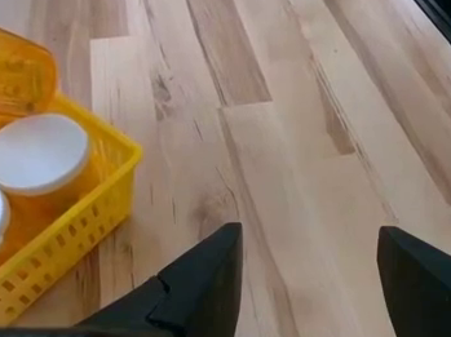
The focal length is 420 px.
**Question:** If the camera panned left, would the bottle at x=7, y=87's distance from the centre of the view grow?
(a) yes
(b) no
**Answer:** b

**Question:** If each half of the frame held a separate inventory, which half's inventory, right or left, would contain the bottle at x=7, y=87?
(a) left
(b) right
**Answer:** a

